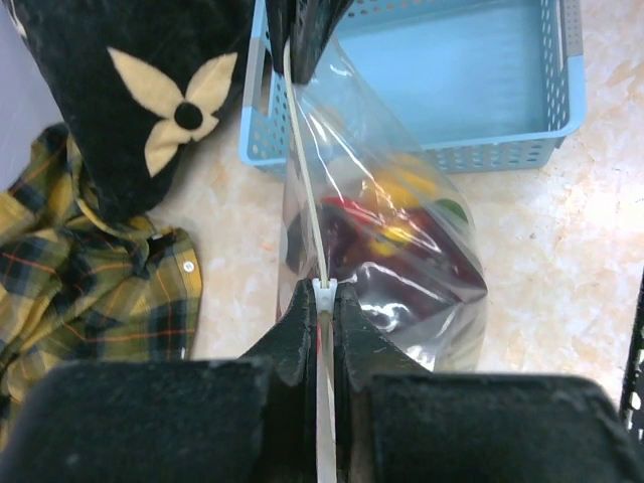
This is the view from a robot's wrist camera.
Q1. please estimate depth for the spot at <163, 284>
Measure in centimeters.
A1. ~46.3 centimeters

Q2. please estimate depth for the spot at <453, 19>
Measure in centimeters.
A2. ~41.6 centimeters

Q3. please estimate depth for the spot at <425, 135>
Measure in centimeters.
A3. ~40.6 centimeters

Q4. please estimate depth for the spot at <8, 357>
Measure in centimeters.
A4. ~45.6 centimeters

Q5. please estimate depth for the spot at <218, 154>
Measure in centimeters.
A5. ~50.3 centimeters

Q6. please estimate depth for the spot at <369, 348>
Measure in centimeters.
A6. ~8.9 centimeters

